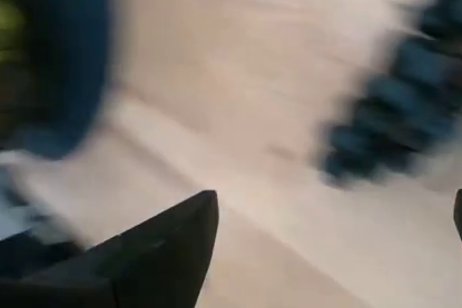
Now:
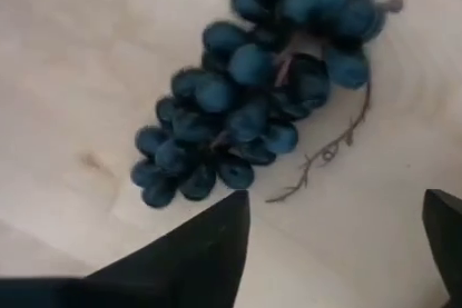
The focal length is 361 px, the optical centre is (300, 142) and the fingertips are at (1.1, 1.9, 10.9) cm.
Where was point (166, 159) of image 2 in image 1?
[348, 150]
